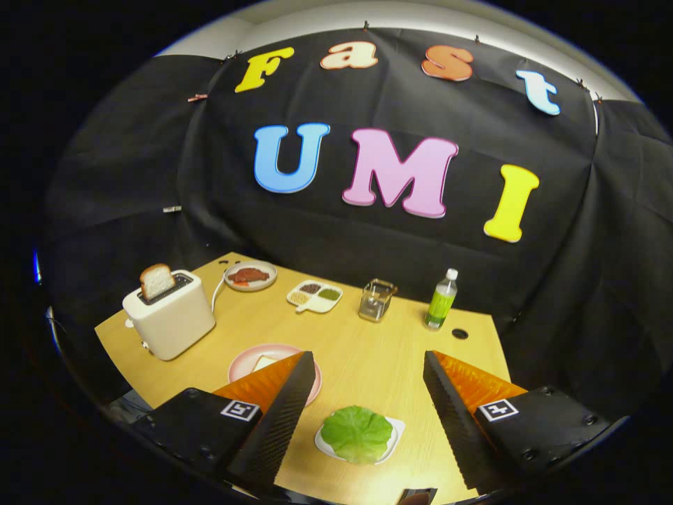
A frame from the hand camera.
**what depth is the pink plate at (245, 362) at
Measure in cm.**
42.2

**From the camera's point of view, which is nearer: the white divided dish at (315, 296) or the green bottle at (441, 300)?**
green bottle

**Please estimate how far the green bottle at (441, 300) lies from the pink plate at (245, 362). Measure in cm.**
52.1

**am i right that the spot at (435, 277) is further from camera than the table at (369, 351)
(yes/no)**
yes

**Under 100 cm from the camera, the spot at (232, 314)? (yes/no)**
yes

